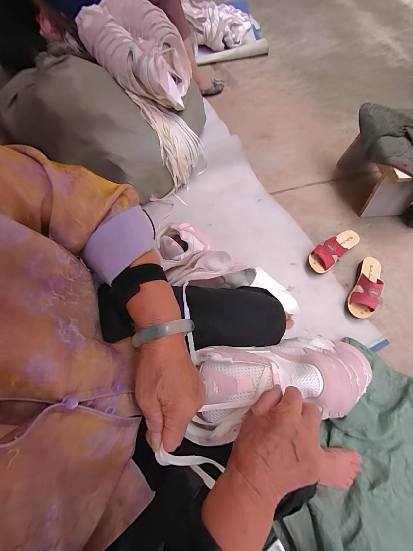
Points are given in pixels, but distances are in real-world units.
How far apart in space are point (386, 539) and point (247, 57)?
2.063 meters

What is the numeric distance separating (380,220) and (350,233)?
0.190 m

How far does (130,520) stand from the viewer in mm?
298

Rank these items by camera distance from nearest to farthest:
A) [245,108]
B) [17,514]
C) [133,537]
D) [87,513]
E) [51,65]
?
[17,514]
[87,513]
[133,537]
[51,65]
[245,108]

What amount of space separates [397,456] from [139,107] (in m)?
1.339

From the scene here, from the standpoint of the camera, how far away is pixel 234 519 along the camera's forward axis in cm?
20.7

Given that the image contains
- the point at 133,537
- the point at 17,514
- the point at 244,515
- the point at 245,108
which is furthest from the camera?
the point at 245,108

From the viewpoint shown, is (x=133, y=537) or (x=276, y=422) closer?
(x=276, y=422)

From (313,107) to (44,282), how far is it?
1500 mm

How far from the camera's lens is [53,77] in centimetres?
70.3

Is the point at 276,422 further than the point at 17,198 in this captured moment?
Yes

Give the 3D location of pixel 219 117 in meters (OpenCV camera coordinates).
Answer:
(0.068, -0.799, 1.173)

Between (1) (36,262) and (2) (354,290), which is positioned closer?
(1) (36,262)

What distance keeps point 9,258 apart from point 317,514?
31.56 inches

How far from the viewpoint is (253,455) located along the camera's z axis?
23.7cm

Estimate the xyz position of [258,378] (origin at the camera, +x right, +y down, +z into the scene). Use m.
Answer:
(0.072, 0.139, 0.335)

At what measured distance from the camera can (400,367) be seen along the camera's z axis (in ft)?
2.500

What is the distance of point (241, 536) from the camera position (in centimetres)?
20.2

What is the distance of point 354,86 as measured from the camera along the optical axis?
1.247 meters

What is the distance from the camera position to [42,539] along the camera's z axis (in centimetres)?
19.0

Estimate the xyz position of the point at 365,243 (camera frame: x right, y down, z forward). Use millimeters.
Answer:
(601, -124, 886)

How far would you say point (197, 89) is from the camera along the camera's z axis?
98.5 centimetres

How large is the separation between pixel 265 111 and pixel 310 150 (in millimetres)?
340
